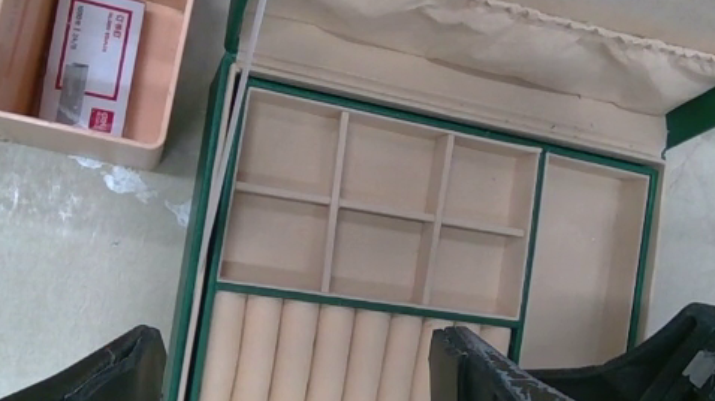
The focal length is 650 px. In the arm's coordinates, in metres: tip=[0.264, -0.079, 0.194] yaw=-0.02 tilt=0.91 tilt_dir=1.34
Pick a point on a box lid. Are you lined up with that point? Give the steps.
Box lid: pixel (546, 2)
Where the gripper would land if lowered straight down: (236, 306)
Offset right in the image ≈ 0.109 m
Offset up in the image ≈ 0.119 m
Image right, in the arm's axes = (cos(yaw), sin(yaw)) = (cos(-0.02), sin(-0.02)) = (1.000, -0.020)
Image up, in the arm's axes = (-sin(yaw), cos(yaw)) = (0.020, 1.000)
Move = offset right * image right + offset up * image up = 0.109 * (1.000, -0.020) + 0.119 * (0.020, 1.000) = (0.111, 0.117) m
Target = tip + move = (0.264, -0.079) + (0.111, 0.117) = (0.375, 0.038) m
Distance to move = sqrt(0.111^2 + 0.117^2) = 0.161 m
Lined up (within 0.02 m)? 0.161 >= 0.02, so no
